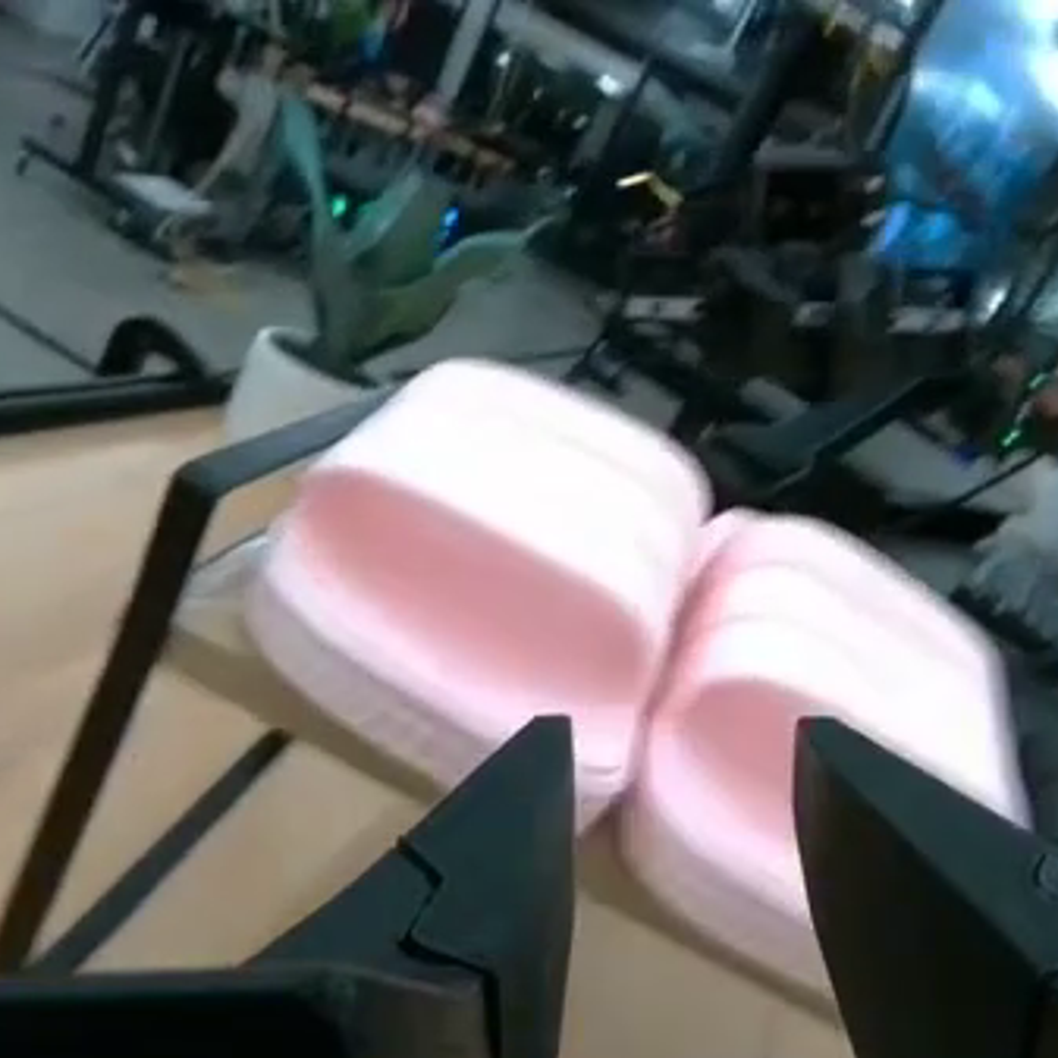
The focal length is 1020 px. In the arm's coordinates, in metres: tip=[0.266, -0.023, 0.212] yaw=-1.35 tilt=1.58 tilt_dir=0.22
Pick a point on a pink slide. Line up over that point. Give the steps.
Pink slide: at (481, 538)
Where the gripper would land: below the image
Offset right in the image ≈ -0.023 m
Offset up in the image ≈ 0.125 m
Image right, in the arm's axes = (cos(yaw), sin(yaw)) = (cos(-1.35), sin(-1.35)) = (0.219, -0.976)
Image up, in the arm's axes = (-sin(yaw), cos(yaw)) = (0.976, 0.219)
Move = offset right · image right + offset up · image up = -0.023 · (0.219, -0.976) + 0.125 · (0.976, 0.219) = (0.117, 0.050) m
New position = tip + move = (0.266, -0.023) + (0.117, 0.050) = (0.383, 0.027) m
Length of the move = √(0.117² + 0.050²) = 0.127 m
Lined up before the move (within 0.02 m)? 0.127 ≥ 0.02, so no
